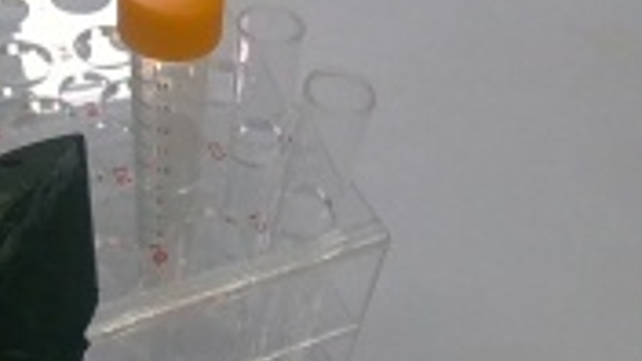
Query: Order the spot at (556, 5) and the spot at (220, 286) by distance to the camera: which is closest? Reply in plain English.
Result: Looks like the spot at (220, 286).
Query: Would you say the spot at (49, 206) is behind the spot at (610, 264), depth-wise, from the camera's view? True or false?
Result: false
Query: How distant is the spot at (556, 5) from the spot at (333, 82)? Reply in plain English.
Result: Close to 274 mm.
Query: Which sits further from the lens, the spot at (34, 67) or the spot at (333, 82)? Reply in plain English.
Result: That's the spot at (34, 67).
